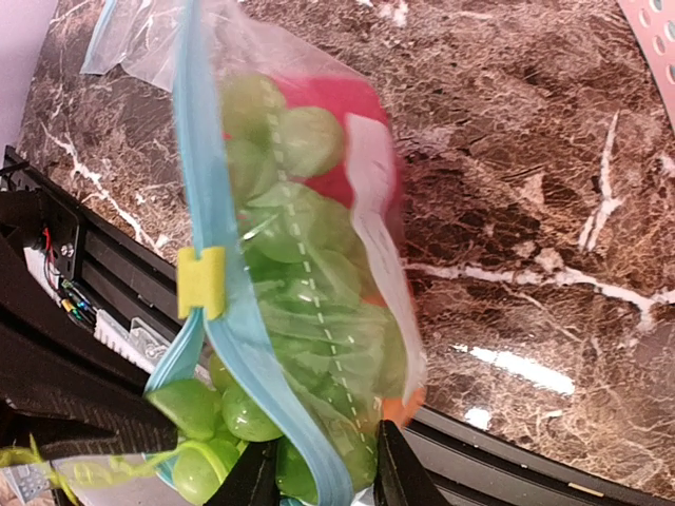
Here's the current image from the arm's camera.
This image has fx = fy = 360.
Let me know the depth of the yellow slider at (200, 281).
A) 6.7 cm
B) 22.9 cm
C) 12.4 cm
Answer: A) 6.7 cm
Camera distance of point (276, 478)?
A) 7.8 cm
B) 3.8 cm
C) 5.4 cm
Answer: A) 7.8 cm
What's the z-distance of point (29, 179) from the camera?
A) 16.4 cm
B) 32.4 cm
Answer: B) 32.4 cm
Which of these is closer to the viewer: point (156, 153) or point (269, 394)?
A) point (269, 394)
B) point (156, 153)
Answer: A) point (269, 394)
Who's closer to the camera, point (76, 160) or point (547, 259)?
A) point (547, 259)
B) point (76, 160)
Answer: A) point (547, 259)
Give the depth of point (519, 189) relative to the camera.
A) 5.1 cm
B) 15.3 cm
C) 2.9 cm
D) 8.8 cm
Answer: B) 15.3 cm
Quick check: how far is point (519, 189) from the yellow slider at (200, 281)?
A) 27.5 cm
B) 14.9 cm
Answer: B) 14.9 cm
